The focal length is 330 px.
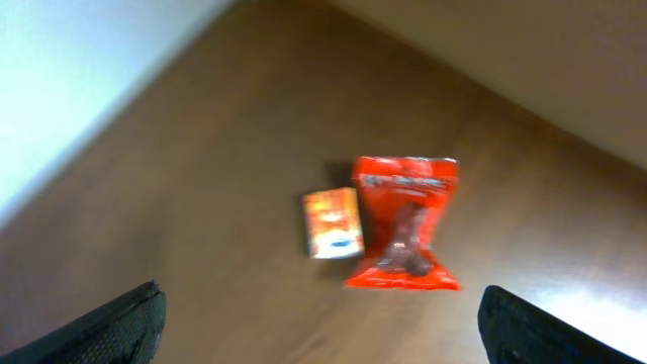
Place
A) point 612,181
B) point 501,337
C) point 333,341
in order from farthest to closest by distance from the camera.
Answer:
point 612,181
point 333,341
point 501,337

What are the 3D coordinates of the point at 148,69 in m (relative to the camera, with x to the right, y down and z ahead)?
(-0.255, -0.165, 0.482)

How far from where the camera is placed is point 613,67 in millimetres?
336

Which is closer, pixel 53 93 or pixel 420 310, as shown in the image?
pixel 420 310

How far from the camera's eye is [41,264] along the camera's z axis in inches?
15.90

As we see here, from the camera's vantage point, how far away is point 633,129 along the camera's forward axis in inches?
14.48

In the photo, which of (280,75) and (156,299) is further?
(280,75)

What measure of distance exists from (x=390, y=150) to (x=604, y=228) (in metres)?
0.256

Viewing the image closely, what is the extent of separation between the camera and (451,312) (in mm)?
352

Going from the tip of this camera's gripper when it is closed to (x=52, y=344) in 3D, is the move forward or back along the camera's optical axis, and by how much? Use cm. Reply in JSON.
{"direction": "back", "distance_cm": 3.5}

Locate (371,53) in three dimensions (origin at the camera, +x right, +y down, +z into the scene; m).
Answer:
(0.073, -0.184, 0.472)

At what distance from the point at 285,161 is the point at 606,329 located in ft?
1.294

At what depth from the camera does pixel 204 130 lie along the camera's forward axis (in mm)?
449

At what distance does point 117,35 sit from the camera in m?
0.419

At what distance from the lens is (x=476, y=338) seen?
34.2cm

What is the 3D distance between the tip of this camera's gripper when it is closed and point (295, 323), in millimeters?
293

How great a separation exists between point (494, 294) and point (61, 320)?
1.557 feet

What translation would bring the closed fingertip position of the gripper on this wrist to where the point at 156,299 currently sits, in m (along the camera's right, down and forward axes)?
(-0.045, -0.002, -0.004)

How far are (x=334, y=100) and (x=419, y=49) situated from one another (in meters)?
0.146

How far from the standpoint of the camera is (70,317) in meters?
0.380

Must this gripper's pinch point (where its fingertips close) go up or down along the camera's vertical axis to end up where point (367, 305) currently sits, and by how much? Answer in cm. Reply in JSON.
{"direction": "down", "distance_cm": 10.3}

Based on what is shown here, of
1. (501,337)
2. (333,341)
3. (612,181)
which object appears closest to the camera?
(501,337)

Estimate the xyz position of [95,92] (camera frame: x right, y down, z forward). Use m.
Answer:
(-0.303, -0.119, 0.438)

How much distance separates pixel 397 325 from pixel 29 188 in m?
0.505

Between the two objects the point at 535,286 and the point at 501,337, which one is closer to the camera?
the point at 501,337

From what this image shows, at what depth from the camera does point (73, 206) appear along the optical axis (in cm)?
42.6

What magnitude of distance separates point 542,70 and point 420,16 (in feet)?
0.548
